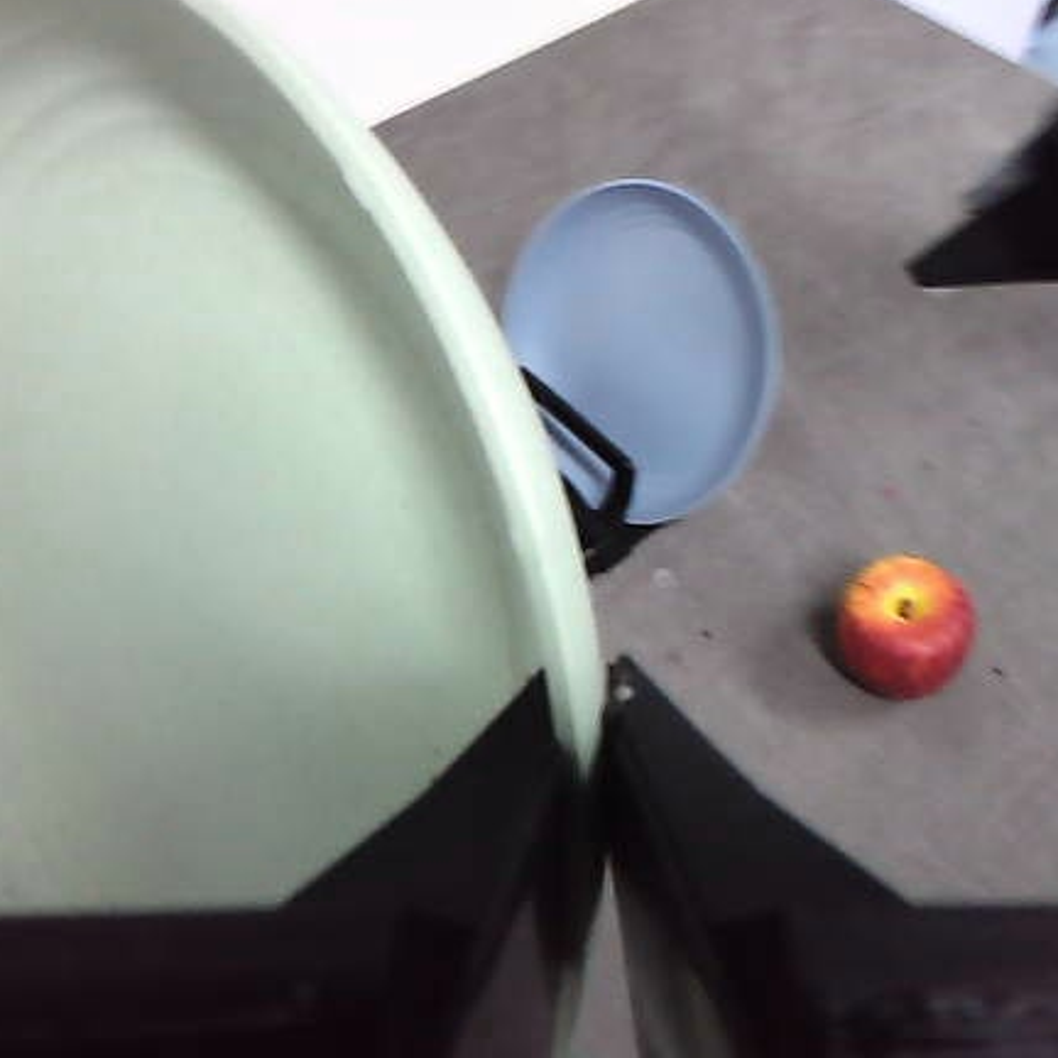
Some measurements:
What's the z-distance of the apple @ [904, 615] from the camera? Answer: 59.0 centimeters.
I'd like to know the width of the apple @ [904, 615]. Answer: 6.8 centimeters.
